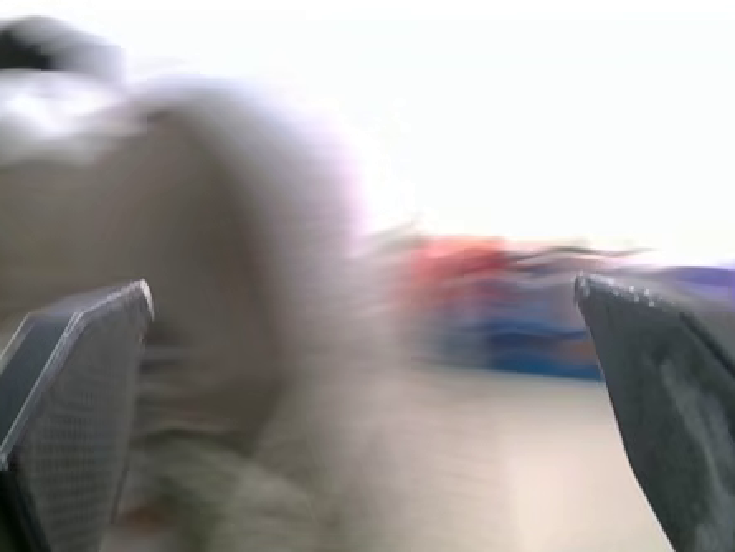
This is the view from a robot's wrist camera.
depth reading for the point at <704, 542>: 3 inches.
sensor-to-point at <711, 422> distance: 3 inches.
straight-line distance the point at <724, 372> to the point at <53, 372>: 3 inches.
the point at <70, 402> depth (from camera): 3 inches.
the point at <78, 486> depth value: 3 inches.
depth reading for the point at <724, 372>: 3 inches.
